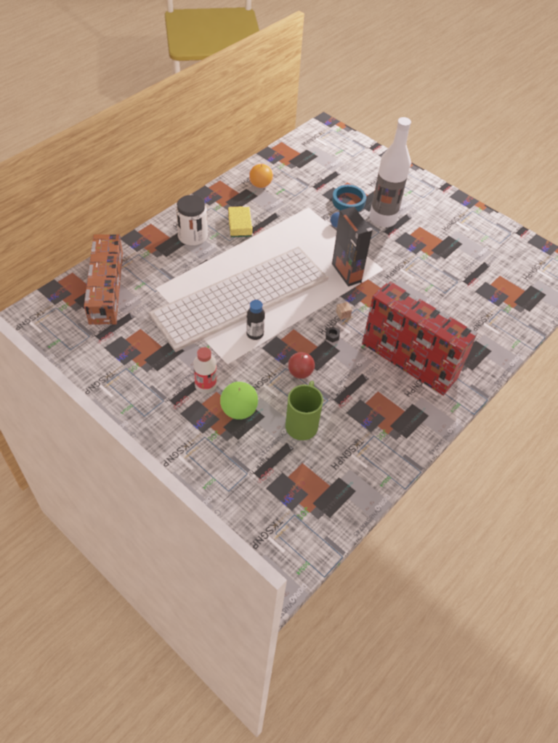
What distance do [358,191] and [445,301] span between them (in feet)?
1.42

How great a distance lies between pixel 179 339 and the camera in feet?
5.35

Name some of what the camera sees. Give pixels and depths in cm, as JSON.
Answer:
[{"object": "block", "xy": [344, 310], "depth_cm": 169.5}, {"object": "bottle", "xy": [255, 320], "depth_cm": 160.6}]

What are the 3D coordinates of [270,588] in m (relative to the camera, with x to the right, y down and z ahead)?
(-0.012, 0.317, 1.037)

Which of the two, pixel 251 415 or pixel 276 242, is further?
pixel 276 242

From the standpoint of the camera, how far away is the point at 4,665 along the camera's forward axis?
2.08 meters

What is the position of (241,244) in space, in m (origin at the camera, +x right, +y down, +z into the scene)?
(-0.097, -0.330, 1.848)

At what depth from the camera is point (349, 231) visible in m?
1.67

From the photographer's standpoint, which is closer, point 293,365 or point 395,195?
point 293,365

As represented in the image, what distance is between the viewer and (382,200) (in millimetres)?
1850

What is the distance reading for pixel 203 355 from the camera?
58.50 inches

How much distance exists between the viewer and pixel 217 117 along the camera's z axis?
204.0 cm

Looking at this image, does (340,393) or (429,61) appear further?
(429,61)

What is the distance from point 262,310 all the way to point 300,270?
0.23 meters

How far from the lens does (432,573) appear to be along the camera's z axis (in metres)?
2.31

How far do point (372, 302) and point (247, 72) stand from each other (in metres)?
0.89

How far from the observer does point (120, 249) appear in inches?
69.30

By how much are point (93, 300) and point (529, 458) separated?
5.635ft
